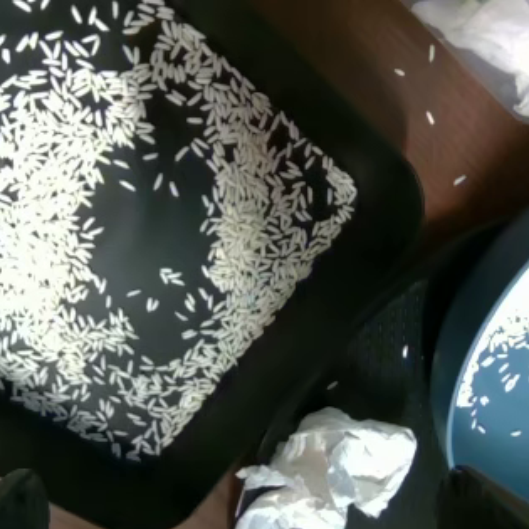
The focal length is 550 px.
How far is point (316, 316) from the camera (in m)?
0.246
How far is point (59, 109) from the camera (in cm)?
20.6
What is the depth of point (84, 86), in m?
0.206
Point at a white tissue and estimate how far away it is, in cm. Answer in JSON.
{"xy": [338, 467], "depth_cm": 24.4}
